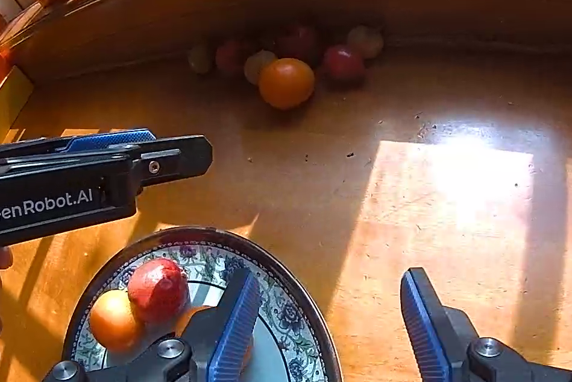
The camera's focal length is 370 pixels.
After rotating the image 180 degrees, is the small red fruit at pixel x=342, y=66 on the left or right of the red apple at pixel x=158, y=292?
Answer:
Left
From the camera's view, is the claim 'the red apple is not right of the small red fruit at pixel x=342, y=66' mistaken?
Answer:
No
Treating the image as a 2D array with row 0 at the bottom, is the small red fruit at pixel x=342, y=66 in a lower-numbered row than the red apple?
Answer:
No
